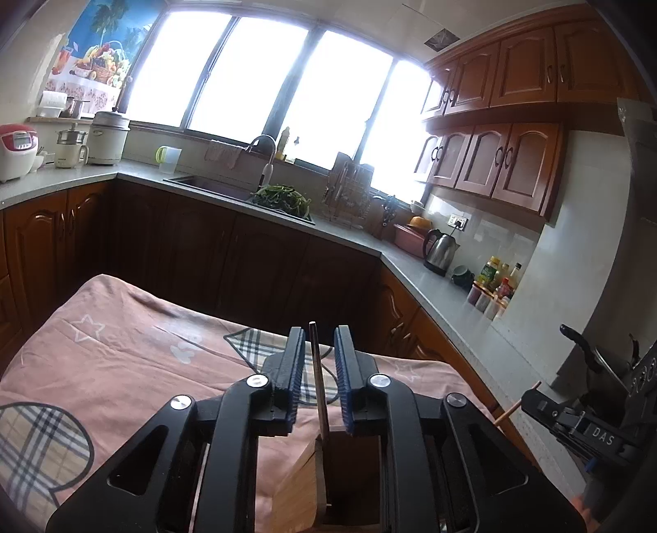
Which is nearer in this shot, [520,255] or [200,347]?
[200,347]

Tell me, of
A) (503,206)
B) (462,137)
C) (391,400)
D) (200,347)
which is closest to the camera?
(391,400)

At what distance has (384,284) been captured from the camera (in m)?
1.092

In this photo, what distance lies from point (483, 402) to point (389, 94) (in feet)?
6.705

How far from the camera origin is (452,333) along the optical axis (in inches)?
24.35

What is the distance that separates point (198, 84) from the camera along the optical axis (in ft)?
4.506

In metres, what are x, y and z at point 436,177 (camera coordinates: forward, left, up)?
(1.339, -0.728, 0.555)

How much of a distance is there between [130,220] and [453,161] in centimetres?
177.2

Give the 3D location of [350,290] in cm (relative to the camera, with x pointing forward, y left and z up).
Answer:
(127.7, -17.3, -11.1)

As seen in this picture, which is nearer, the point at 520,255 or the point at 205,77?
the point at 520,255

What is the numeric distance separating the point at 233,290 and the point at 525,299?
128.6 cm

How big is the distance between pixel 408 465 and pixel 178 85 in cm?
224.4

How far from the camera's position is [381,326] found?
101.0cm

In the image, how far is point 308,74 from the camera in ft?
4.841

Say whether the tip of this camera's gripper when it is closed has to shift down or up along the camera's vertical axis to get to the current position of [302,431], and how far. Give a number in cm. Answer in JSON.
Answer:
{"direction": "down", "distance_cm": 16.6}

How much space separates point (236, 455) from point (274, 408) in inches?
1.00

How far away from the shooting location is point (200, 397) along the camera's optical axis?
25.7cm

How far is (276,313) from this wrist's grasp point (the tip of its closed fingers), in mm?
1199

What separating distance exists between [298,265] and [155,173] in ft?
3.173

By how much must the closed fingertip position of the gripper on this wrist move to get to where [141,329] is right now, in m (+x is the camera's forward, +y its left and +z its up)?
(0.177, 0.261, -0.055)

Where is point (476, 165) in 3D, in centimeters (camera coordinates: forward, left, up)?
(101.4, -80.7, 52.3)

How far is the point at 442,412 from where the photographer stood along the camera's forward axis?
0.062 metres

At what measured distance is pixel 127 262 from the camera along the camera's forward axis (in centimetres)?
108.3

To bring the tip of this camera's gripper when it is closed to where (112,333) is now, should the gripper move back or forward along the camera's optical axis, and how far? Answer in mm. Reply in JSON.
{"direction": "forward", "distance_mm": 137}

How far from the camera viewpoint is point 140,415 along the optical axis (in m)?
0.193

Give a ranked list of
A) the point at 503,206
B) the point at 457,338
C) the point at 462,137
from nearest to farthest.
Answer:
the point at 457,338, the point at 503,206, the point at 462,137

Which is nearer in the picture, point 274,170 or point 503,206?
point 503,206
